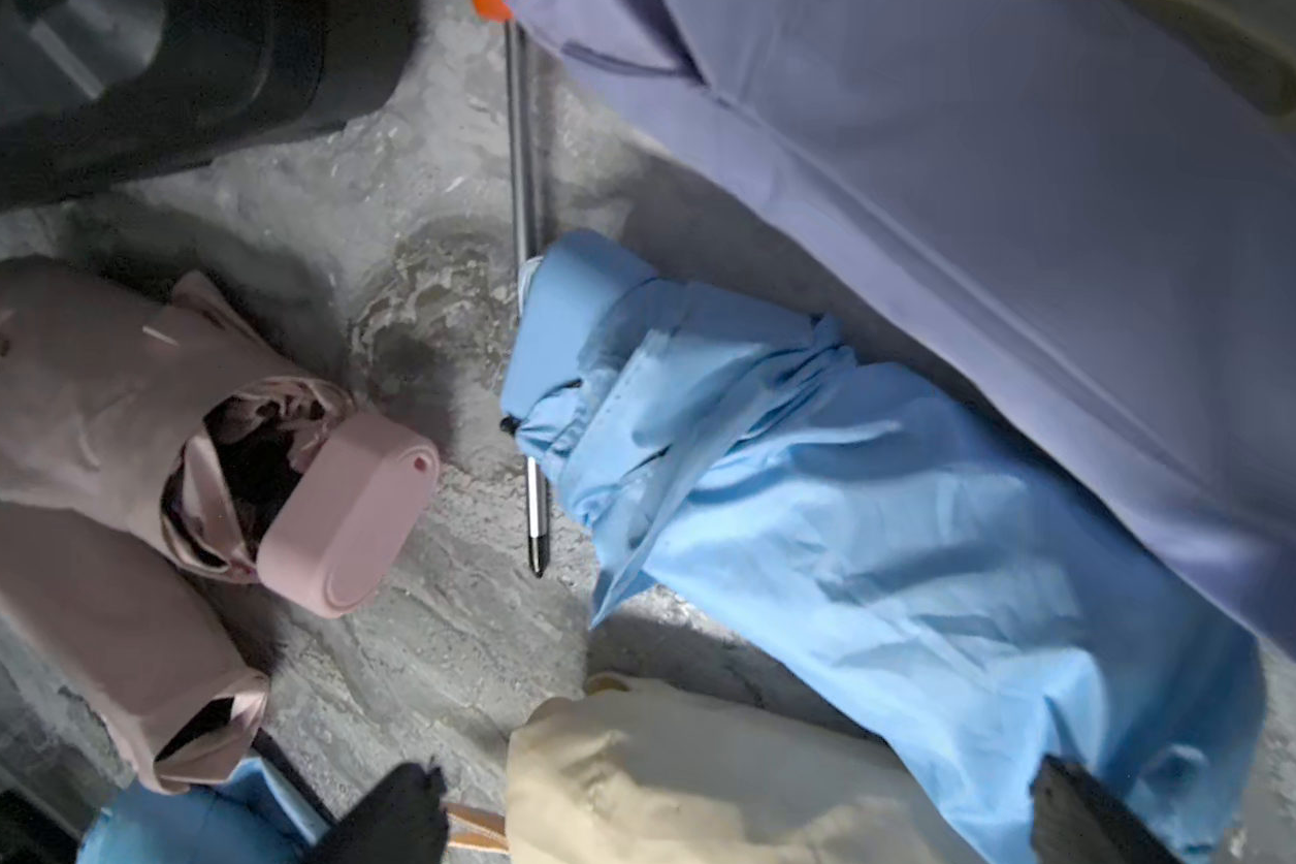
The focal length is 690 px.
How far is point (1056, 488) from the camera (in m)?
0.123
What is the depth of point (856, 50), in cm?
10.6
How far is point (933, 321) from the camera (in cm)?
11.4
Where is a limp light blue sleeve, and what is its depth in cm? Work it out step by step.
Location: (773, 477)
Edges: (516, 344), (1238, 799)
Size in the image = sqrt((1238 - 516)^2 + (799 - 344)^2) = 853 px
Physical size: about 16.2 cm
Depth = focal length * physical size / size in the image = 690 * 16.2 / 853 = 13.1 cm
